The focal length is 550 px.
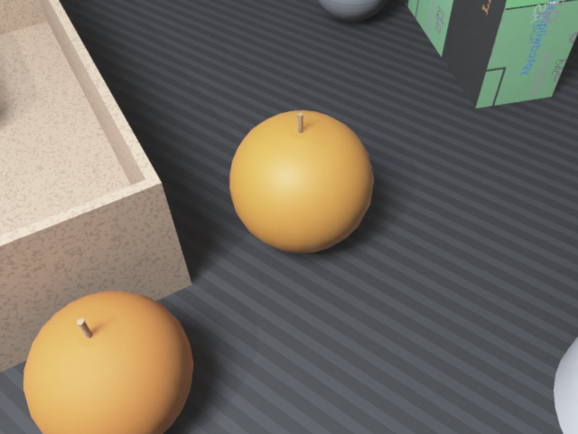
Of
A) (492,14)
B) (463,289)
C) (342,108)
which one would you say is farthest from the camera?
(342,108)

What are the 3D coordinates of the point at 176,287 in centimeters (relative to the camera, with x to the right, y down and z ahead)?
(-5.7, 3.6, 27.5)

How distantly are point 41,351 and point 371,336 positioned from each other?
0.14 metres

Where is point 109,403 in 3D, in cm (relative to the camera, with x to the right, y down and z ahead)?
(-6.2, 6.4, 18.9)

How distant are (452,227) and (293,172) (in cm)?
10.7

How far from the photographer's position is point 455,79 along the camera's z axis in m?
0.39

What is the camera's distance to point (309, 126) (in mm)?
255

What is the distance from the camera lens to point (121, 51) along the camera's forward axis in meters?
0.42

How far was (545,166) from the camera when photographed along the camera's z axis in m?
0.33

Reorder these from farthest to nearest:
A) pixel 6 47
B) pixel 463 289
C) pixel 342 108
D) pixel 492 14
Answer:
pixel 6 47, pixel 342 108, pixel 492 14, pixel 463 289

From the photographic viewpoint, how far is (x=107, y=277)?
244 mm

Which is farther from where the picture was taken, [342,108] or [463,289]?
[342,108]

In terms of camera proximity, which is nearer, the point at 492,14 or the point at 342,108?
the point at 492,14

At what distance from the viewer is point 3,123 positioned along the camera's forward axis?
364 mm

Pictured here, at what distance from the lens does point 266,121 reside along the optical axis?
267 mm

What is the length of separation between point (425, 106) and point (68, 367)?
10.82 inches

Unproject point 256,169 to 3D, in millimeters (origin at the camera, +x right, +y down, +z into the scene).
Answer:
(-15, -22, 250)

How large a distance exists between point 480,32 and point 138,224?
0.24m

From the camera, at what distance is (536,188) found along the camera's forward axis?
0.32 metres

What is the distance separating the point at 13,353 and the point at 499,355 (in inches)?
8.70

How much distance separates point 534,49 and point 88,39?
0.33 m

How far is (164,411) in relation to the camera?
7.95 inches

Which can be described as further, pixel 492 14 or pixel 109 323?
pixel 492 14
